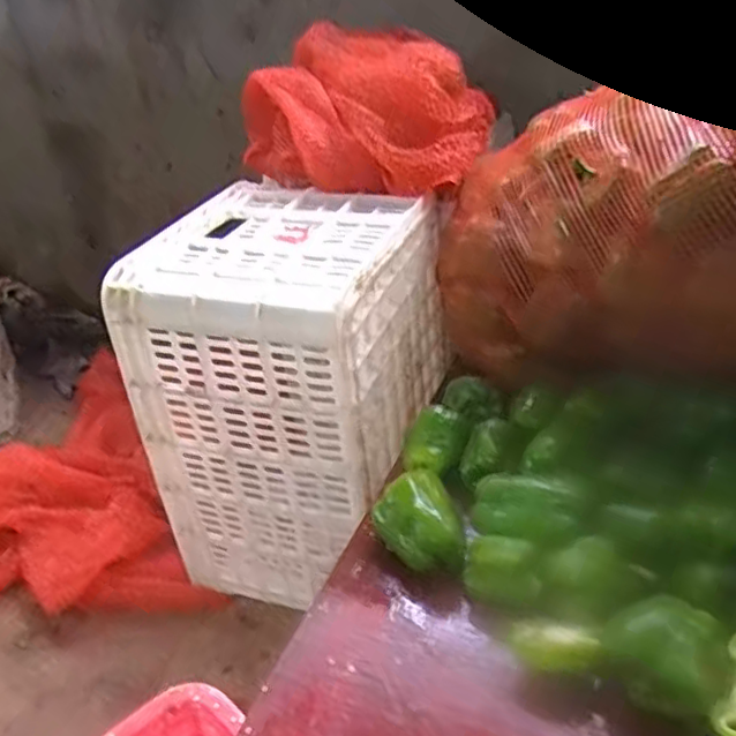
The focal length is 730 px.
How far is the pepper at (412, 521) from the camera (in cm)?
70.4
